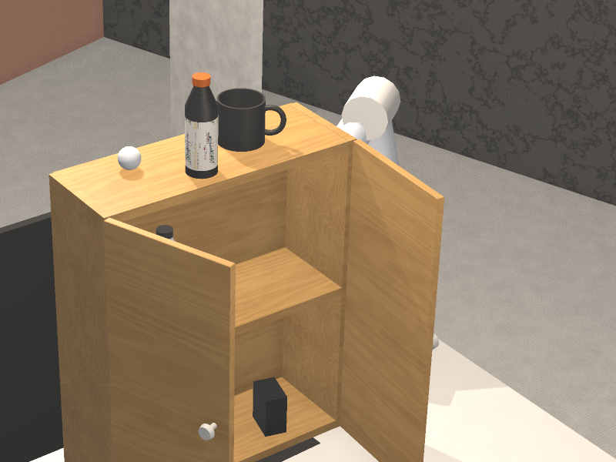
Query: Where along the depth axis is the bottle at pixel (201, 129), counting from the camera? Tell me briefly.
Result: The depth is 2.74 meters.
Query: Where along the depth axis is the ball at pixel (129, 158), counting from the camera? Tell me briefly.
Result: The depth is 2.78 meters.
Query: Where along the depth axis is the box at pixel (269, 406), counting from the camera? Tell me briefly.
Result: The depth is 3.14 meters.
